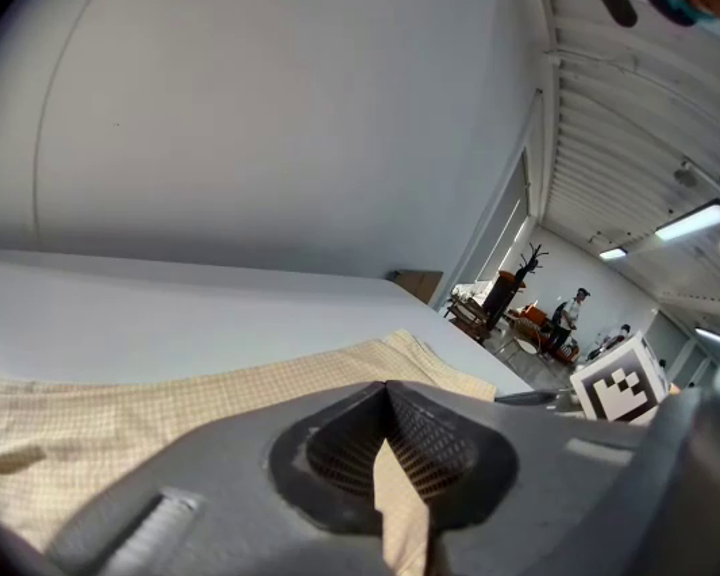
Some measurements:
Along the optical axis, point (549, 336) is offset behind point (341, 173) by 2.7 m.
The estimated distance from point (327, 202) to point (549, 336) is 5.1 m.
The scene depth at point (327, 202) is 0.5 m.
The photo places point (528, 217) at a depth of 3.3 m.
The range from the camera to point (553, 240) is 3.2 m.
The camera sees point (219, 240) at a depth of 0.4 m.
The distance from the camera to point (574, 277) is 2.9 m.
